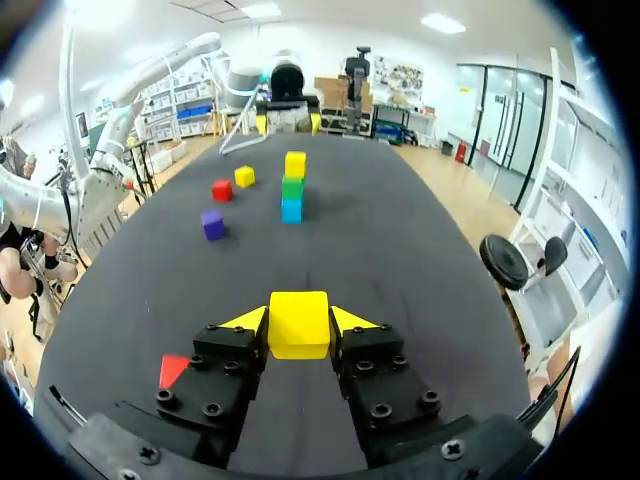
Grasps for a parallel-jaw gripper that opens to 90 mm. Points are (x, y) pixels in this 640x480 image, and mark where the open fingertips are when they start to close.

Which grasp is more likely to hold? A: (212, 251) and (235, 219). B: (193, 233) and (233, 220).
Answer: B

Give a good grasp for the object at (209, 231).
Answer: [[199, 234], [230, 224]]

